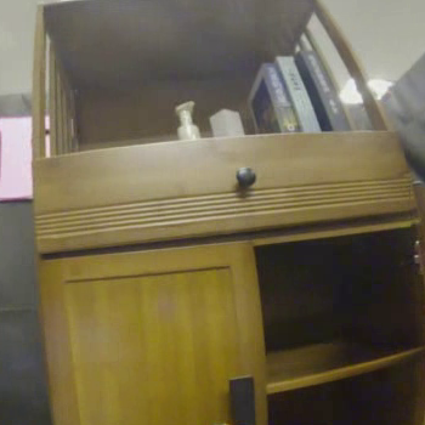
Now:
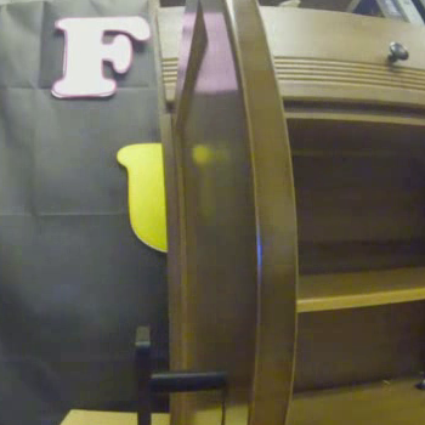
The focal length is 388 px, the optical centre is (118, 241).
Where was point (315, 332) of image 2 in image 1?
out of view
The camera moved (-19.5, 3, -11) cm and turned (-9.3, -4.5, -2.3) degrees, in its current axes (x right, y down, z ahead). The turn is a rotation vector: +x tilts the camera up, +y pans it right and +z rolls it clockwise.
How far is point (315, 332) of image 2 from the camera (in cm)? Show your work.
Match in image 1: out of view, so can't triangulate
Depth ≈ 66.9 cm
